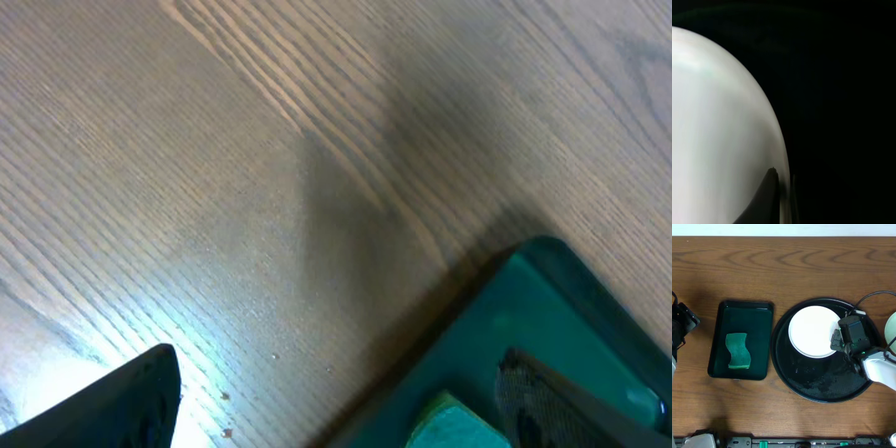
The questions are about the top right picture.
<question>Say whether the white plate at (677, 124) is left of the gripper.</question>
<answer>Yes.</answer>
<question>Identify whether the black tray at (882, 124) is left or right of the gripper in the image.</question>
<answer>Right, no doubt.</answer>
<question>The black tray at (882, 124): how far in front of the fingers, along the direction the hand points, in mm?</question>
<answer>Estimated 15 millimetres.</answer>
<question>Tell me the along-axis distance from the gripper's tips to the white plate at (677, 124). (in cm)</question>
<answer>3 centimetres forward.</answer>
